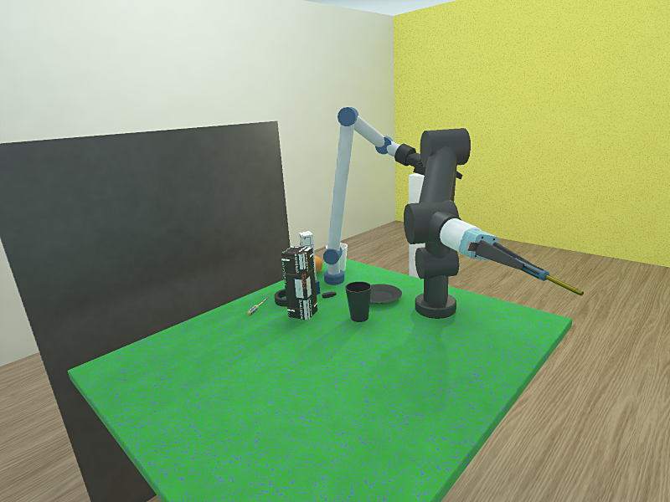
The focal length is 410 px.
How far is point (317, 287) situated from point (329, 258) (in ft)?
0.391

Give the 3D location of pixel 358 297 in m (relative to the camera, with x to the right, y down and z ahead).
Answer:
(0.067, 0.136, 1.195)

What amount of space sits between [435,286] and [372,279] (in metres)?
0.357

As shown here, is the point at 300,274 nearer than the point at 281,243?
Yes

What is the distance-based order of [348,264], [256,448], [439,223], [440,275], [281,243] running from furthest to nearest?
[281,243], [348,264], [440,275], [439,223], [256,448]

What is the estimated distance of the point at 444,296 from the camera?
123.0cm

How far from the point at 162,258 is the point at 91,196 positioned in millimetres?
332

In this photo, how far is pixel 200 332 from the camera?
123.1cm

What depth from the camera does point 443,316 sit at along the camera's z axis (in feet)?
3.996

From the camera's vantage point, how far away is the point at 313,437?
0.808 metres

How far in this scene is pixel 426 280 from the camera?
1.229 metres

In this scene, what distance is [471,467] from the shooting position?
1.776m

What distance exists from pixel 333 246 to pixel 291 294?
0.954 feet

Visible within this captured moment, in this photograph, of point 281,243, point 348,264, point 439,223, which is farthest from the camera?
point 281,243

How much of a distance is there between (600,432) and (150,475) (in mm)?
2014

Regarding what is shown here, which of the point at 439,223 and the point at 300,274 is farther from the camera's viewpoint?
the point at 300,274

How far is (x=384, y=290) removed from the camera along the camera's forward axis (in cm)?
141.8

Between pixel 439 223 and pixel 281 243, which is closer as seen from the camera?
pixel 439 223

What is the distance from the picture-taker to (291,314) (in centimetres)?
128.1

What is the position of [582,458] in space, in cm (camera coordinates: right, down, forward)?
(107.9, 90.4, 178.6)

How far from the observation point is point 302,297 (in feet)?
4.075

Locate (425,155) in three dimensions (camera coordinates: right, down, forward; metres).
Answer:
(0.238, -0.251, 1.074)

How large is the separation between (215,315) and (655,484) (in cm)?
185.5
